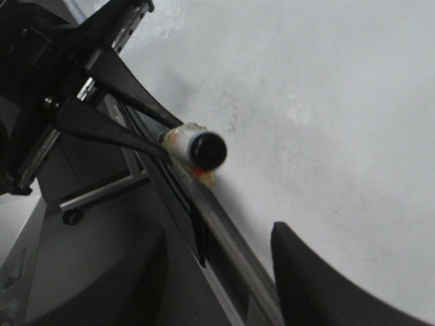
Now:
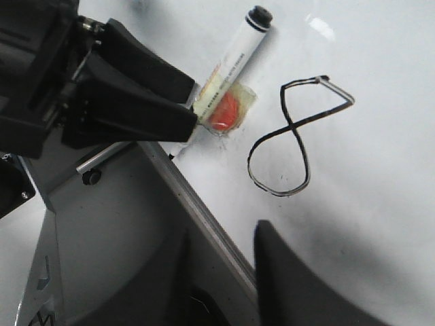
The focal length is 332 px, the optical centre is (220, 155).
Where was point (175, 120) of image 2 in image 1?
moved
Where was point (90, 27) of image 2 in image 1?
moved
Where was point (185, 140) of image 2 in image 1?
moved
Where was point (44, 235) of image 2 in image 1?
[30, 225]
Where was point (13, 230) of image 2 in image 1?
[0, 215]
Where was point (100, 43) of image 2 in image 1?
moved
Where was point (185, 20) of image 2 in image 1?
[218, 27]
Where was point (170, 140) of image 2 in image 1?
moved
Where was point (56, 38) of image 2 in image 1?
moved
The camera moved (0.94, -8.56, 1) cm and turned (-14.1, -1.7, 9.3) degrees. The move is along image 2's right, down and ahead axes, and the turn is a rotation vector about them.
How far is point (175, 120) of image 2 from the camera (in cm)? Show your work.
Match in image 1: it moved, so can't triangulate
Depth by eye ~ 19.9 cm
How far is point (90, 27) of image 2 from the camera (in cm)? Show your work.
Match in image 1: it moved, so can't triangulate
Depth by eye ~ 22.1 cm
